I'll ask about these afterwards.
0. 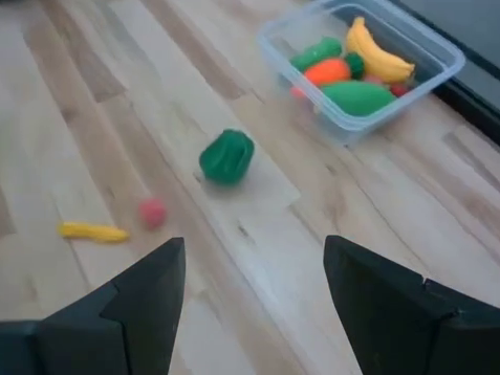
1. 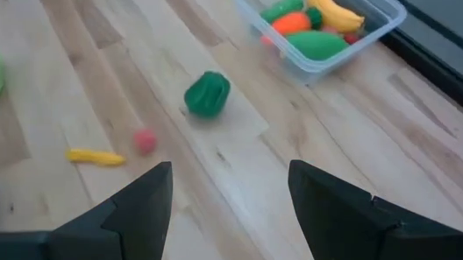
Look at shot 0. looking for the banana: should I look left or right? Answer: right
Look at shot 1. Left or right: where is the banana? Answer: right
